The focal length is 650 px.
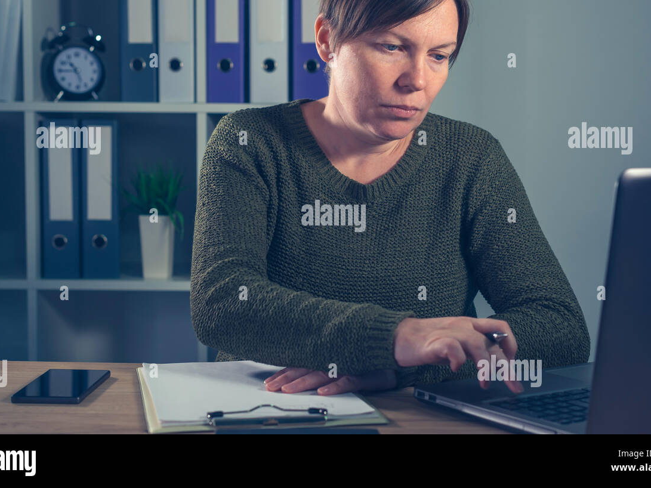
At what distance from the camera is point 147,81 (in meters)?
1.77

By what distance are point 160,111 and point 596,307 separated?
1465 millimetres

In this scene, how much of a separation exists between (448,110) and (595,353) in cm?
169

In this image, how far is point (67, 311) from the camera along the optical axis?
2.08 metres

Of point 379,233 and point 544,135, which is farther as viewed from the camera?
point 544,135

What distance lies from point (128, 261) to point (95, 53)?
25.5 inches

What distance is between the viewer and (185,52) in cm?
174

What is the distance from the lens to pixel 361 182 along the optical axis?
1176 millimetres

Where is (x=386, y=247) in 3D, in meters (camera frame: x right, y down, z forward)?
(0.11, 0.01, 1.14)

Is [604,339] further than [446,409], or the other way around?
[446,409]

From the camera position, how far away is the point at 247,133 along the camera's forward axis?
3.82 feet

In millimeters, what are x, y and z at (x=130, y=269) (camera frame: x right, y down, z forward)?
(-589, 78, 1965)

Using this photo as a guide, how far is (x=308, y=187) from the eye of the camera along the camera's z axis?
3.79ft

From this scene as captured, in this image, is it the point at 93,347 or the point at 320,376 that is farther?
the point at 93,347

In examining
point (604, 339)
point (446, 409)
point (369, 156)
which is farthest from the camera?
point (369, 156)

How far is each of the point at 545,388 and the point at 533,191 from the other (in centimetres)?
143

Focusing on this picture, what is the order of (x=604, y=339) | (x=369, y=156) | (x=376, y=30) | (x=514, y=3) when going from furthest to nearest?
(x=514, y=3), (x=369, y=156), (x=376, y=30), (x=604, y=339)

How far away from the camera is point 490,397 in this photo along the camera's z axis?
2.39ft

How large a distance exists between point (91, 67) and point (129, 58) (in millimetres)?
157

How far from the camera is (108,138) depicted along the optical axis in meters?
1.76

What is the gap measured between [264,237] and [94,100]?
1.04 meters

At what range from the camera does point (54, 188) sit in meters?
1.77

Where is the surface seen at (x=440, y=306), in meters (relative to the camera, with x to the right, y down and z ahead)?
(0.20, 0.11, 1.13)
